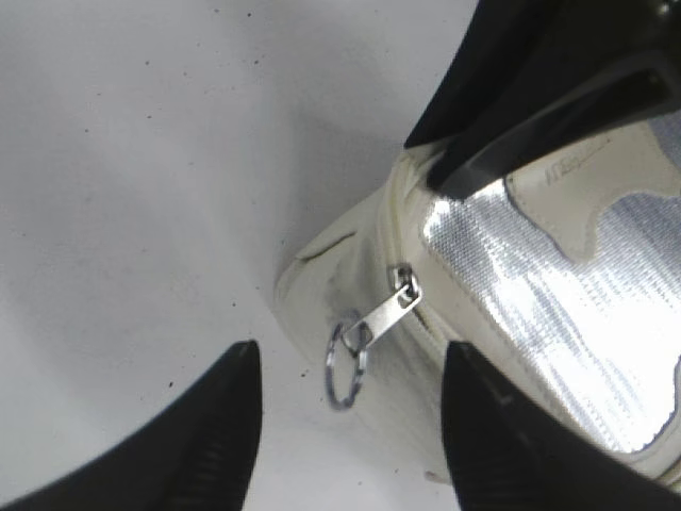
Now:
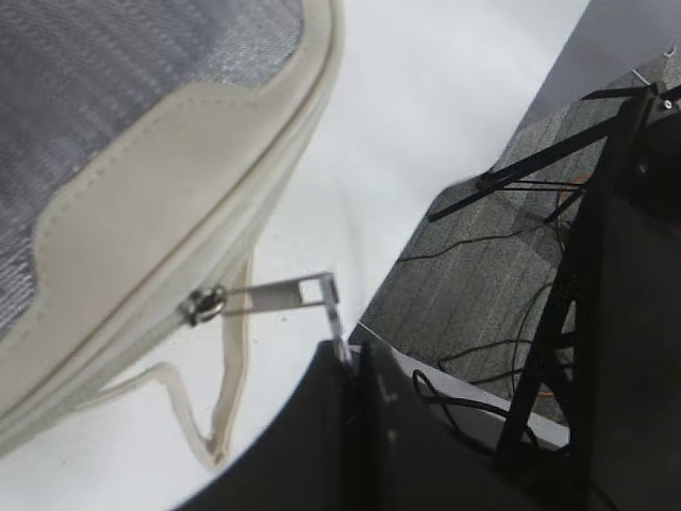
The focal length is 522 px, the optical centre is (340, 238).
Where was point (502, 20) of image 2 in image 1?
out of view
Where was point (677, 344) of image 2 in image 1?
out of view
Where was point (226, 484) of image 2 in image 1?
on the gripper
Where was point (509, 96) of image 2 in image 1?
out of view
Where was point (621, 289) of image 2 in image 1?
out of view
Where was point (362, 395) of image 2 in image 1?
on the gripper
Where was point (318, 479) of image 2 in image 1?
on the gripper
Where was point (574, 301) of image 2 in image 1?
out of view
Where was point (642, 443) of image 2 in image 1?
out of view
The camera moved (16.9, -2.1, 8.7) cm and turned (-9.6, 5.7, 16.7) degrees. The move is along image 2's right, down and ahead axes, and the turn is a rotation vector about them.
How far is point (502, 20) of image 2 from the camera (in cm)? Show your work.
Match in image 1: out of view, so can't triangulate
Estimated depth ~ 39.6 cm
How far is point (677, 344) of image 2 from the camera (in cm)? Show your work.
Match in image 1: out of view, so can't triangulate
Estimated depth ~ 33.1 cm
